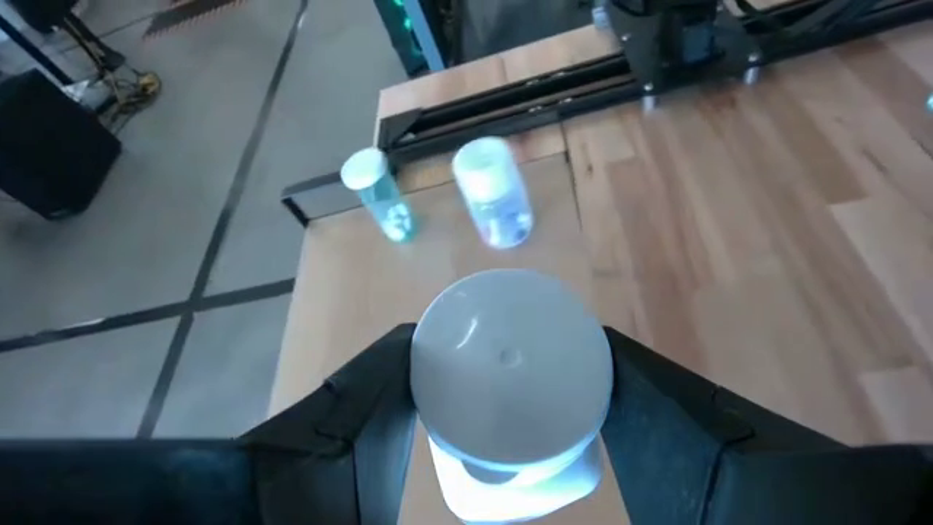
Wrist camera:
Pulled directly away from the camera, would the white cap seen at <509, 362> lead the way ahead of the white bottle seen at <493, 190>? No.
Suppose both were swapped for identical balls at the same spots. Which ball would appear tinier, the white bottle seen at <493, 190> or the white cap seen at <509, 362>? The white bottle.
